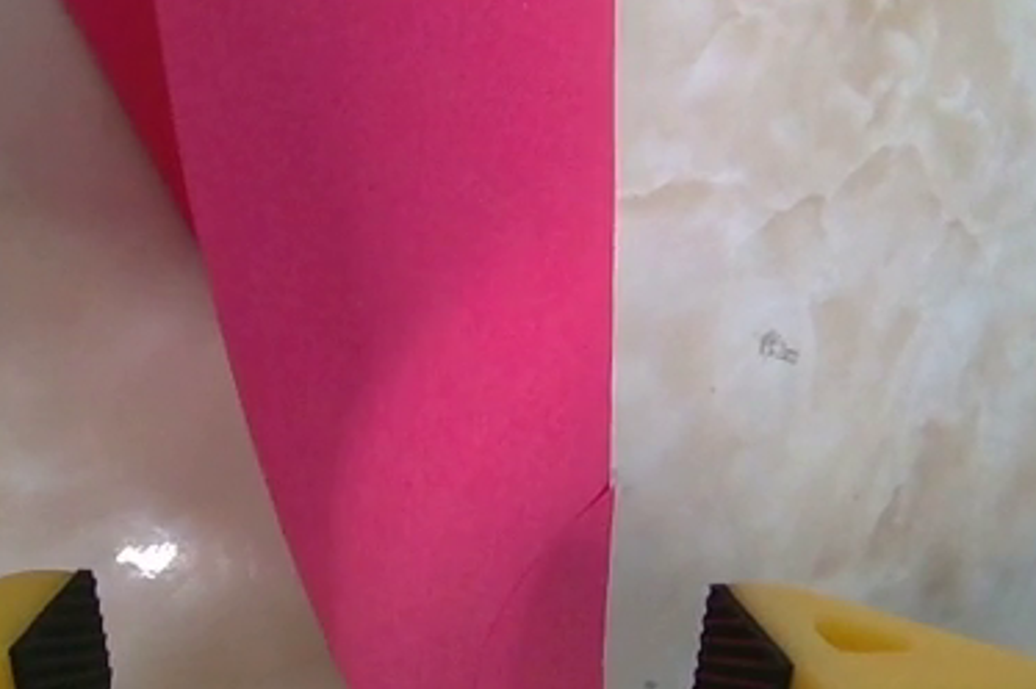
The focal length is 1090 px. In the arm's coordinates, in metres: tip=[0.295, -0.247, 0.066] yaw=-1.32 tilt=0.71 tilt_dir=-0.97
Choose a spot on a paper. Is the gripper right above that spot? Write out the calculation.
Paper: at (386, 15)
Spot straight below the gripper: (134, 433)
Offset right in the image: about 0.032 m
Offset up in the image: about 0.051 m
Image right, in the arm's axes = (cos(yaw), sin(yaw)) = (cos(-1.32), sin(-1.32)) = (0.248, -0.969)
Image up, in the arm's axes = (-sin(yaw), cos(yaw)) = (0.969, 0.248)
Move = offset right * image right + offset up * image up = 0.032 * (0.248, -0.969) + 0.051 * (0.969, 0.248) = (0.057, -0.018) m
Goal = tip + move = (0.295, -0.247) + (0.057, -0.018) = (0.352, -0.265) m
Length of the move = sqrt(0.057^2 + (-0.018)^2) = 0.060 m
Lined up (within 0.02 m)? 0.060 >= 0.02, so no
